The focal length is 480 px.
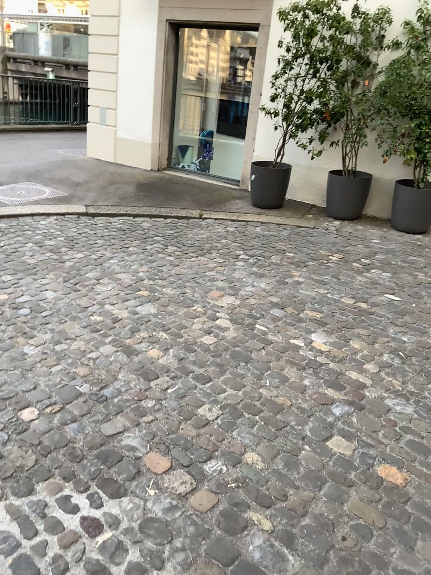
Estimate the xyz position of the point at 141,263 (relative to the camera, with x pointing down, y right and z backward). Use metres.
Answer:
(-0.20, -0.65, -4.17)

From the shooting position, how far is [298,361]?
9.17 feet

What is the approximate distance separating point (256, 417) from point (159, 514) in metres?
0.71

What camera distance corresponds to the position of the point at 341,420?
91.2 inches

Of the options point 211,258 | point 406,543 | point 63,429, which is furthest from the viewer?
point 211,258

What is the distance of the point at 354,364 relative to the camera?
281cm

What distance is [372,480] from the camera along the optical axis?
1.96 meters

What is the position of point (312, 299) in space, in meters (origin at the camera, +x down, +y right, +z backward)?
(0.10, 0.73, -3.67)

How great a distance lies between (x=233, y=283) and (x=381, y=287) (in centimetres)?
124

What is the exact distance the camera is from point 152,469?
1947 millimetres

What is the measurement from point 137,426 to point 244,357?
0.85m

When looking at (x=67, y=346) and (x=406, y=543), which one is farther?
(x=67, y=346)

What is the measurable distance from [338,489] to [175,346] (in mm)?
1289

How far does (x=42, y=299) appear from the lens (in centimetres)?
340

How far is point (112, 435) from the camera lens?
83.3 inches

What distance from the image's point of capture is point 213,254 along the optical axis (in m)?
4.49

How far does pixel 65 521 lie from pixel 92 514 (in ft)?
0.31

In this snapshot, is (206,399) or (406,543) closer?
(406,543)

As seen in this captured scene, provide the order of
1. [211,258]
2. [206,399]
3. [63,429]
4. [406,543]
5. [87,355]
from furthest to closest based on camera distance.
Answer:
[211,258] → [87,355] → [206,399] → [63,429] → [406,543]

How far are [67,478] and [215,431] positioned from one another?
67 centimetres

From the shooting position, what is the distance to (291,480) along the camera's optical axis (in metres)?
1.94

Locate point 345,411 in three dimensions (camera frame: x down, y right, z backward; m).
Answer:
(0.62, 0.64, -2.38)

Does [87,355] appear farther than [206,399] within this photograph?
Yes
